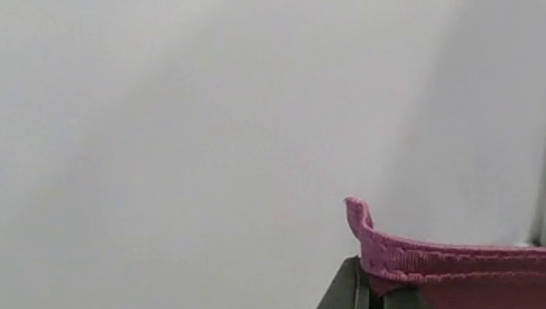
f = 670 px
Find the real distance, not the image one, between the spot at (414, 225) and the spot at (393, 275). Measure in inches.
~35.9 inches
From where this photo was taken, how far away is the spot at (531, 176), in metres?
~1.093 metres
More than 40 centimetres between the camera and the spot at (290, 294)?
yes
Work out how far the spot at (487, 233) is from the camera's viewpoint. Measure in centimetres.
~109.6 centimetres
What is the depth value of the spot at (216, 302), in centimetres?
~89.6 centimetres
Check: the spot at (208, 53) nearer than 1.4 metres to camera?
yes
